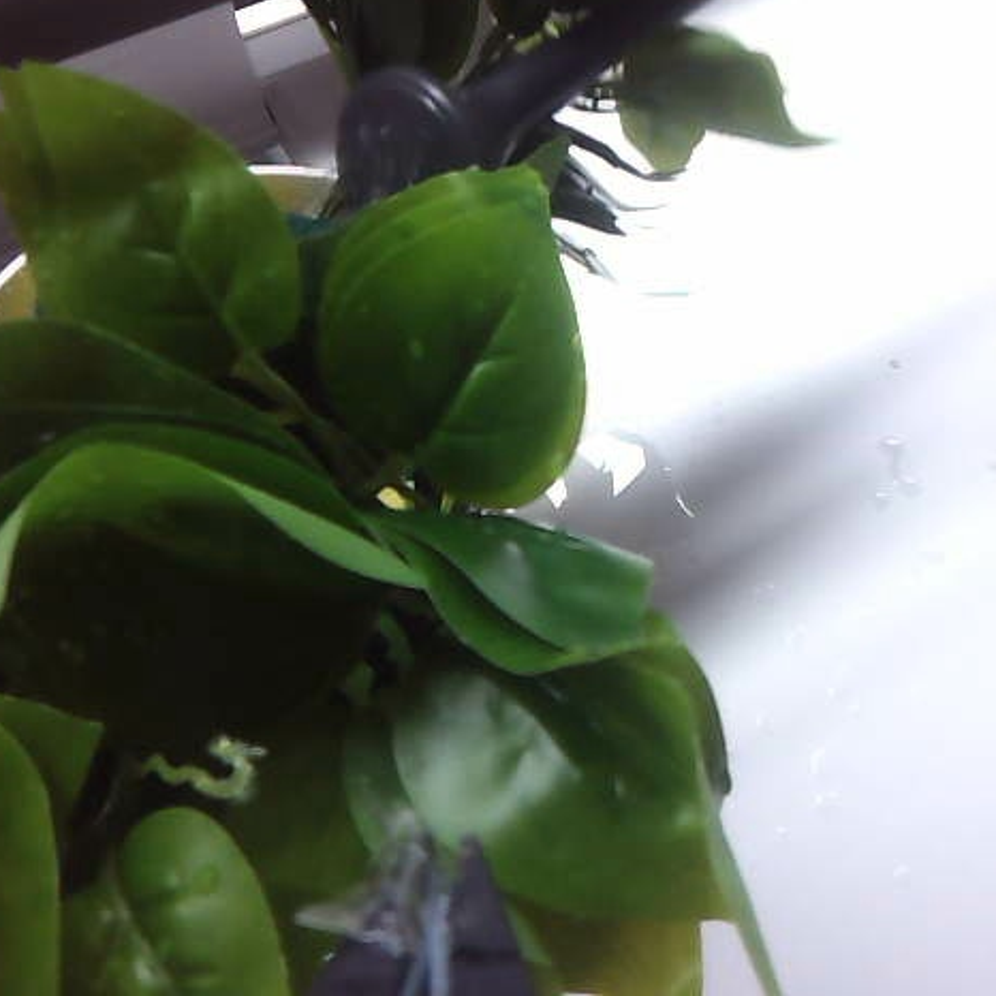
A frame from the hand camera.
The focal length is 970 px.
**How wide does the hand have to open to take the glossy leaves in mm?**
~42mm.

